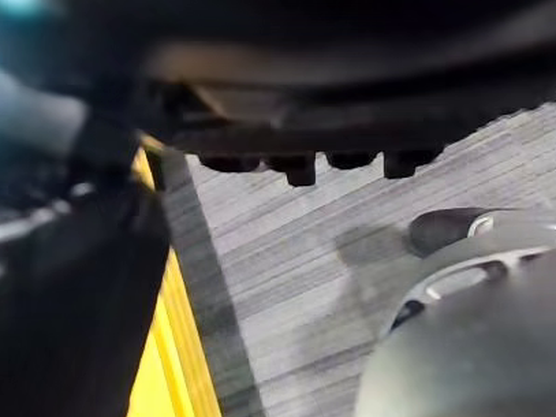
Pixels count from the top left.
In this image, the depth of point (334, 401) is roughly 0.609 m.
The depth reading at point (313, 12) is 0.044 m.
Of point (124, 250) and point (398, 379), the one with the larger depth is point (398, 379).
